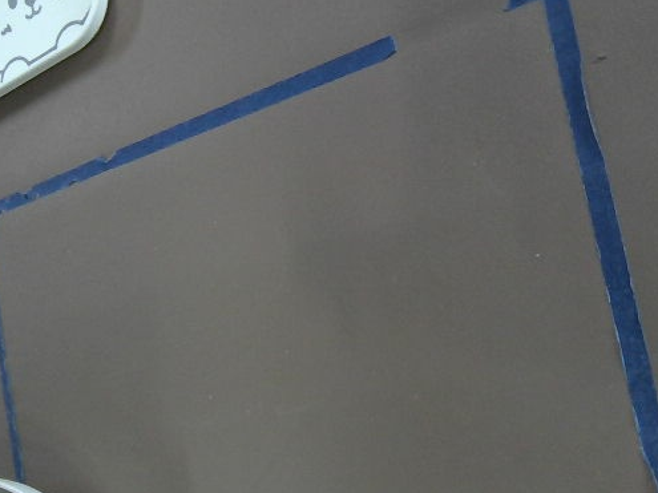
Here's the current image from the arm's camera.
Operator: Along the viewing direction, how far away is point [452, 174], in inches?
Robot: 10.8 inches
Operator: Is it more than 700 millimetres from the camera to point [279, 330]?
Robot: no
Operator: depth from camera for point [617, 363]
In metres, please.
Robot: 0.241 metres
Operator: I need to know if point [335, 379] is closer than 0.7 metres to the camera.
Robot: yes
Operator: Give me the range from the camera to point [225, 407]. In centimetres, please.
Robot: 34.0 centimetres
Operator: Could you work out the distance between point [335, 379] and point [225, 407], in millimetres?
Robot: 73 millimetres
